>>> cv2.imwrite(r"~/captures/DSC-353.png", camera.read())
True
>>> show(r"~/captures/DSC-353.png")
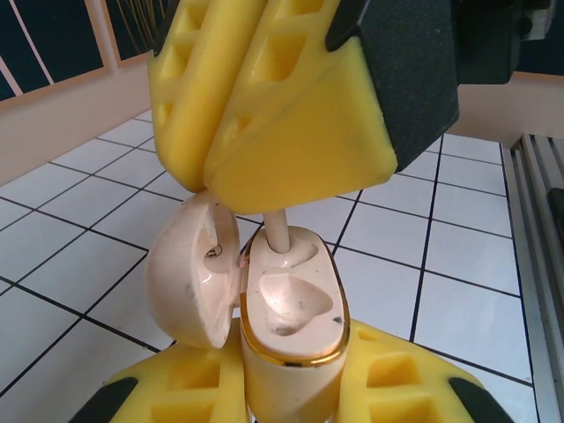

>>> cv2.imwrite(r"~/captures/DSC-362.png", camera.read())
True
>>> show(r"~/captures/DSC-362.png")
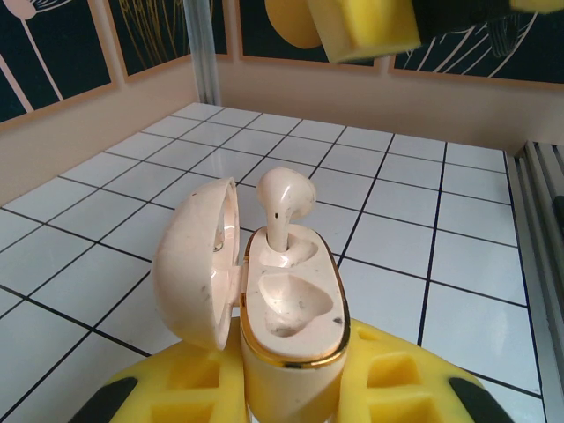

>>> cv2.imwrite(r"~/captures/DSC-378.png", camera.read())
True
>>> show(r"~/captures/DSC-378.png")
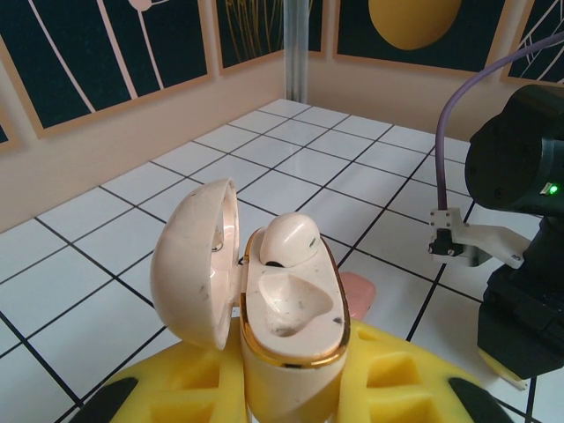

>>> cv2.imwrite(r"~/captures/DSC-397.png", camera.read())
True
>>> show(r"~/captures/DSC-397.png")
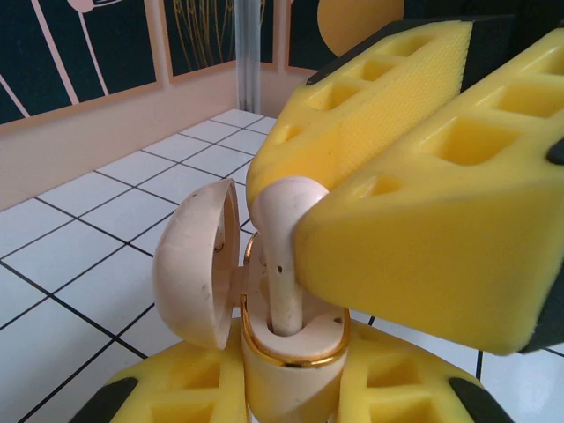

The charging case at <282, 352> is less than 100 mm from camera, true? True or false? True
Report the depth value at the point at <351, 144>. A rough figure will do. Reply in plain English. Around 74 mm.
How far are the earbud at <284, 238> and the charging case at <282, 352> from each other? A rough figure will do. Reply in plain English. Best guess: 21 mm.
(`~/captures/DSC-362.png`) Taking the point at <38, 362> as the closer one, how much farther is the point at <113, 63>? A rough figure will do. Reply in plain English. 325 mm behind.
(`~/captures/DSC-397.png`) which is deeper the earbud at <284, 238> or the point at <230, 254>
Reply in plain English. The point at <230, 254> is further.
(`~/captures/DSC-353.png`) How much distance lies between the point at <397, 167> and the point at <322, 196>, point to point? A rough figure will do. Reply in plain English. Estimated: 17 mm.
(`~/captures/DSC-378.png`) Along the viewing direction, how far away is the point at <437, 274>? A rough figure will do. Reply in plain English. I'd say 391 mm.
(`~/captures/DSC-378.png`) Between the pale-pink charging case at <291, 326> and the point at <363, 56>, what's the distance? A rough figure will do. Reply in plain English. About 805 mm, straight-line.
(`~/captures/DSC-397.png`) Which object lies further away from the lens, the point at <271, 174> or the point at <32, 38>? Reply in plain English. Looks like the point at <32, 38>.
